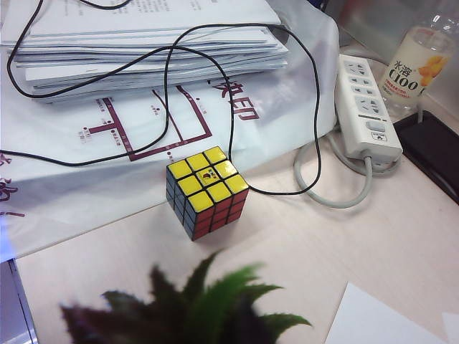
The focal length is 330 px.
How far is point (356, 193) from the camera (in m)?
0.387
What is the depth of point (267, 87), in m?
0.423
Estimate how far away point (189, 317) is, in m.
0.277
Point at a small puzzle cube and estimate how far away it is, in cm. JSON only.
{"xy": [206, 190], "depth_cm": 28.7}
